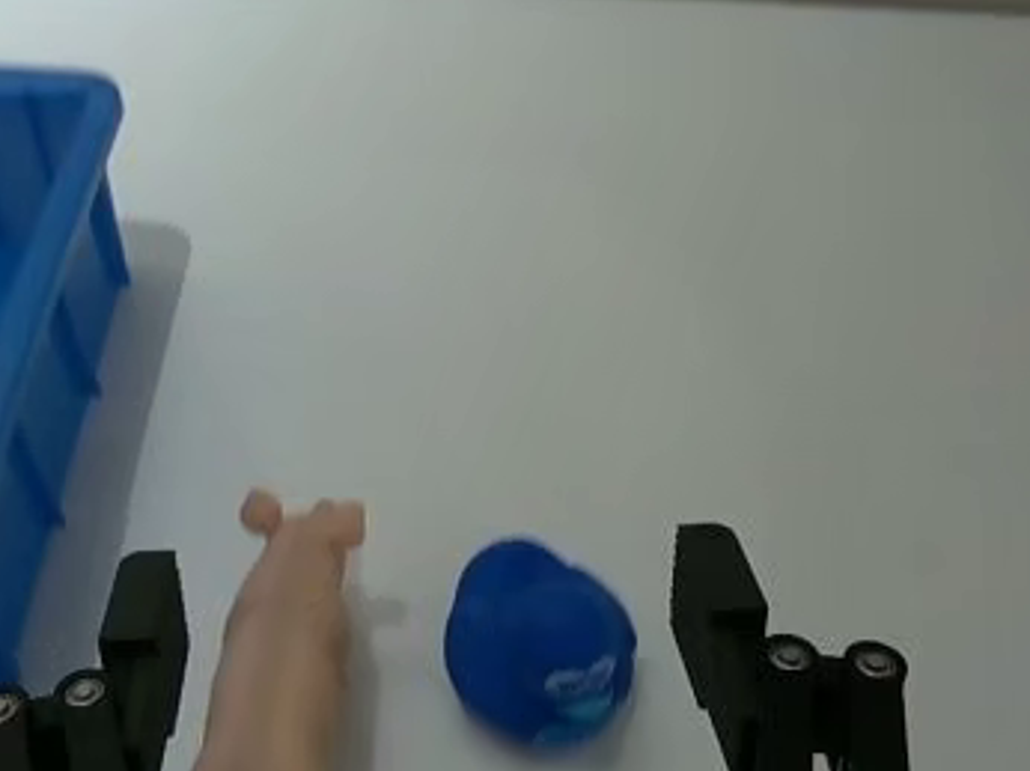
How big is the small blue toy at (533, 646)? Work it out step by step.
True size: about 4.6 cm
Endpoints: (456, 600), (622, 699)
Apparent size = sqrt((622 - 456)^2 + (699 - 600)^2) = 193 px
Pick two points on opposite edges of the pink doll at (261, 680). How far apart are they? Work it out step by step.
True size: about 2.8 cm
Endpoints: (217, 675), (344, 690)
Apparent size = sqrt((344 - 217)^2 + (690 - 675)^2) = 128 px
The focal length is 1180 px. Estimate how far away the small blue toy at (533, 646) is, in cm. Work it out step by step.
Distance = focal length * true size / apparent size = 1180 * 4.6 / 193 = 28.1 cm
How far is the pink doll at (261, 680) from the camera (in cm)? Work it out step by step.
Distance = focal length * true size / apparent size = 1180 * 2.8 / 128 = 25.8 cm
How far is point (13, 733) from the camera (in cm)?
14.3
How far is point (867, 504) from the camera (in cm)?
33.2
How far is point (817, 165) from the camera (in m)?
0.429
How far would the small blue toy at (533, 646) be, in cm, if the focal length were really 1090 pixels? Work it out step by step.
Distance = focal length * true size / apparent size = 1090 * 4.6 / 193 = 26.0 cm
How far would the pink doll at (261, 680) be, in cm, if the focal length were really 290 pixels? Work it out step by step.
Distance = focal length * true size / apparent size = 290 * 2.8 / 128 = 6.3 cm
